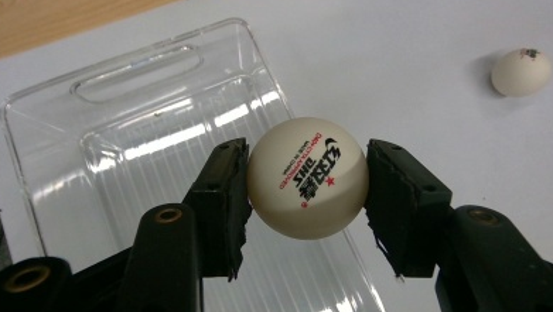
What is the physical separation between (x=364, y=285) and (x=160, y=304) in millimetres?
225

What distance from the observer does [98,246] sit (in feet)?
0.766

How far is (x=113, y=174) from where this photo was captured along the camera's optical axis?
0.795ft

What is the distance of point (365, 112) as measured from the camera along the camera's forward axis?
10.25 inches

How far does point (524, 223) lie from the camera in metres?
0.252

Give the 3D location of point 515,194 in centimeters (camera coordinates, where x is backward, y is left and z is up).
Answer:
(-25.6, -20.2, -3.2)

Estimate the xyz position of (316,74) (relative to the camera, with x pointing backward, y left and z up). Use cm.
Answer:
(-26.3, -3.4, 7.1)

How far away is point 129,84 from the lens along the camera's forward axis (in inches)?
10.00

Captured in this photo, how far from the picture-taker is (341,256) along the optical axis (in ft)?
0.789

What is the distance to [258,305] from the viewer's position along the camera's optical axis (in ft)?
0.763

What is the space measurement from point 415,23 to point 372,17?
0.130ft

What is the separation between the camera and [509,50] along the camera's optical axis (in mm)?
277

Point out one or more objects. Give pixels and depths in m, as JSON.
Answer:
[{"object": "tray", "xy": [120, 105], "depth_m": 0.251}, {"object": "white ping-pong ball", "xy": [307, 189], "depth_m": 0.075}]

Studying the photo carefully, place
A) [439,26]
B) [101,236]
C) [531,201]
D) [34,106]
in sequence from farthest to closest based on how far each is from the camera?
[439,26] → [531,201] → [101,236] → [34,106]

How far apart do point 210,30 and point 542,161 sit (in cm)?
30.9

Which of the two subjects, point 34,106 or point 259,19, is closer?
point 34,106

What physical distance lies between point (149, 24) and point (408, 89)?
232 mm

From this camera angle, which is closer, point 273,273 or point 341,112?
point 273,273
